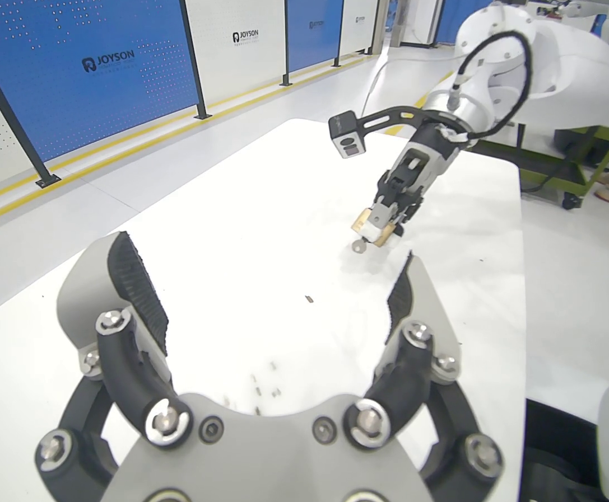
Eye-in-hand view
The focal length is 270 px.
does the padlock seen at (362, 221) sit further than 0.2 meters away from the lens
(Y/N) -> Y
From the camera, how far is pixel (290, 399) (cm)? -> 26.1 centimeters
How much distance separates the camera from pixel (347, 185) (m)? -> 0.543 meters
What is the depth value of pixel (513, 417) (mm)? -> 263 millimeters
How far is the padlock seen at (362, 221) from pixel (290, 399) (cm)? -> 22.1 centimeters
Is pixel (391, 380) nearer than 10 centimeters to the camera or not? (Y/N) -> Y
